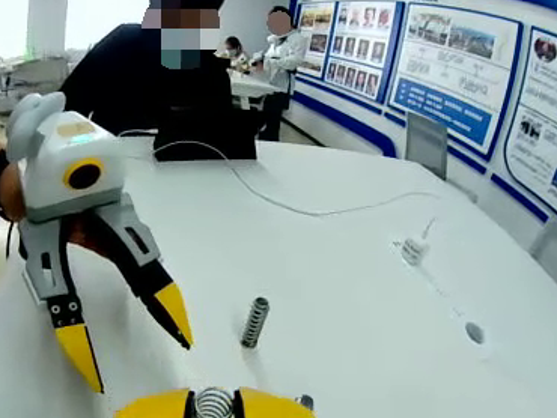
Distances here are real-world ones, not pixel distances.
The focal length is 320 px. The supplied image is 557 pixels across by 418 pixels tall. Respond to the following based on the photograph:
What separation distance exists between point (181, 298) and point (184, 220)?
0.793ft

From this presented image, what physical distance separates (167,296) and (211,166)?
45.9 centimetres

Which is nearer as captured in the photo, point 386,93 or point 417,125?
point 417,125

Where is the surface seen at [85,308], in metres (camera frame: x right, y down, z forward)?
(-0.186, 0.097, 0.257)

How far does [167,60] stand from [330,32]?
3278mm

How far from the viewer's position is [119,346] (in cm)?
23.5

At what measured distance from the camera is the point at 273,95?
228.8 cm

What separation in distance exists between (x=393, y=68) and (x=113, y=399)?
3.04 metres

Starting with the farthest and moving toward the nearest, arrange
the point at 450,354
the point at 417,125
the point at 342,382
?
the point at 417,125
the point at 450,354
the point at 342,382

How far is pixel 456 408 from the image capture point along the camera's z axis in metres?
0.26

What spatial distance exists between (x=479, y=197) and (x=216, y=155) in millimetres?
2019

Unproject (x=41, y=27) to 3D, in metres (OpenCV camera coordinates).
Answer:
(-2.870, -2.527, 2.775)

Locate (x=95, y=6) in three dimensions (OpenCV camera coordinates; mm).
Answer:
(-2161, -2745, 3005)

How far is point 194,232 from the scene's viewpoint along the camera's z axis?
420mm

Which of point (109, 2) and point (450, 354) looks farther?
point (109, 2)

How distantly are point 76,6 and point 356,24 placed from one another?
3.42 m

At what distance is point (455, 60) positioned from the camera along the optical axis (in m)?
1.96

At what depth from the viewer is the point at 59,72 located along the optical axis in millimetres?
3074

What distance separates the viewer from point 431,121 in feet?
6.24

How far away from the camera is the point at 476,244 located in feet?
2.13

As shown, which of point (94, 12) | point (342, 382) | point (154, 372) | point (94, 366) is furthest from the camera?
point (94, 12)

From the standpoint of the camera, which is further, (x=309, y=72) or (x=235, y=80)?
(x=309, y=72)

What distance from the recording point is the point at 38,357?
193 millimetres
